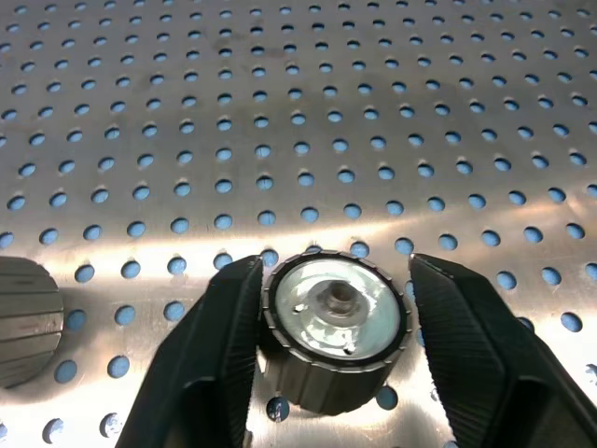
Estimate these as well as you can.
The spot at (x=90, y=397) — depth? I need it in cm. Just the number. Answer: 12.2
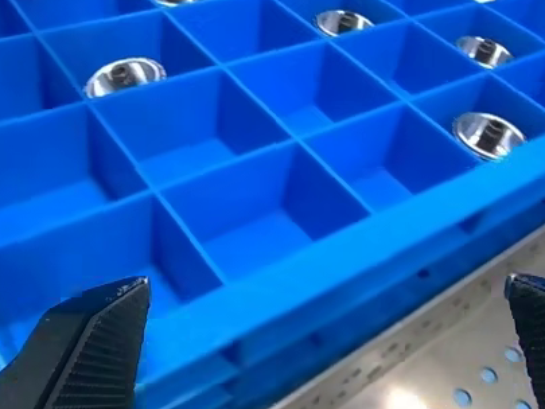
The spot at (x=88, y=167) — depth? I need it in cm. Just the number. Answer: 21.7
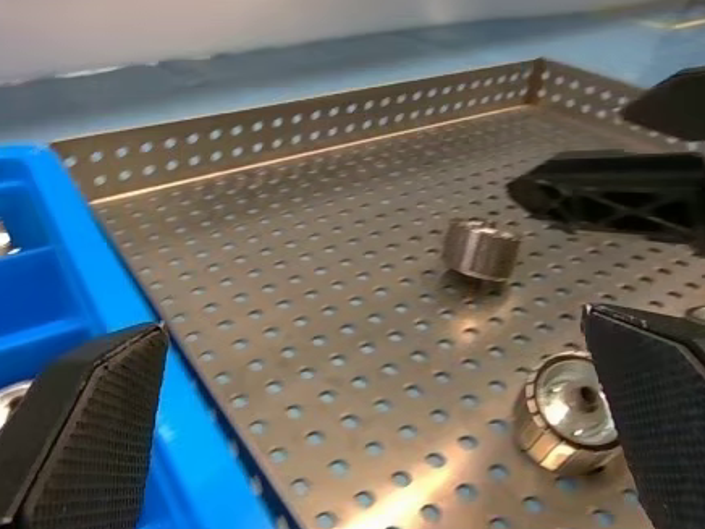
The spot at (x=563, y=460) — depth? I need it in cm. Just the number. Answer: 23.0
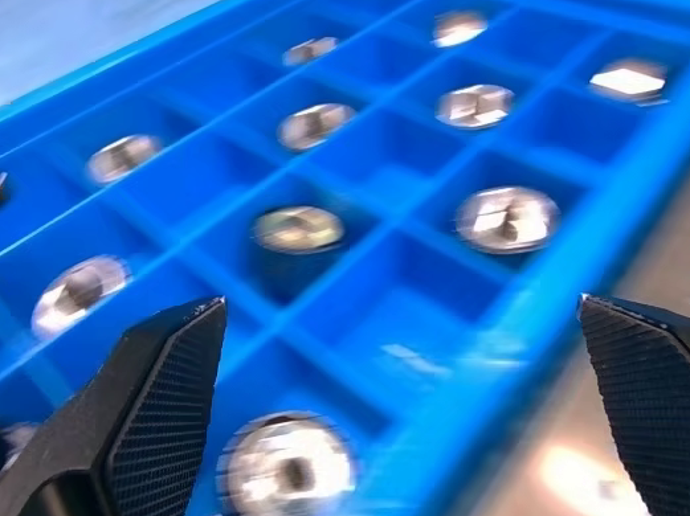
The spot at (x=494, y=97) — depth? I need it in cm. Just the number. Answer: 24.8
